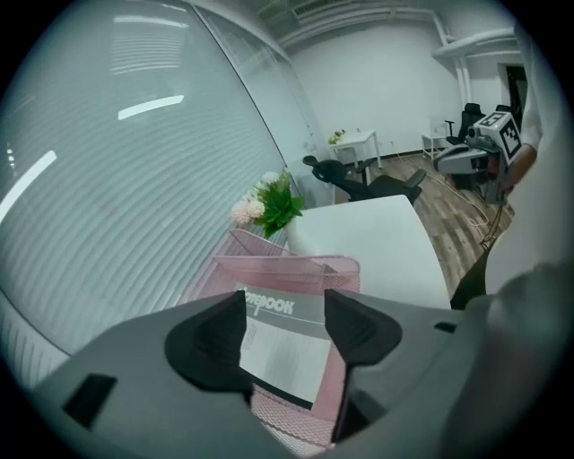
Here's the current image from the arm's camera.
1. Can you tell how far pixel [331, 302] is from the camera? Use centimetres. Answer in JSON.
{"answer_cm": 7.5}
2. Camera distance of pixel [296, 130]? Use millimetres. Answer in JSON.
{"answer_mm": 1088}
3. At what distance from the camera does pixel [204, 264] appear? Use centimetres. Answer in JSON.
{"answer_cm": 31.0}
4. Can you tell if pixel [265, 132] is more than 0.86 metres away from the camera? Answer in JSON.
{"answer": false}
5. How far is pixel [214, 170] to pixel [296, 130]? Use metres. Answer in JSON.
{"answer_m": 1.059}
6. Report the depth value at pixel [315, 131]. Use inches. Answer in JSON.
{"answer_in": 72.9}
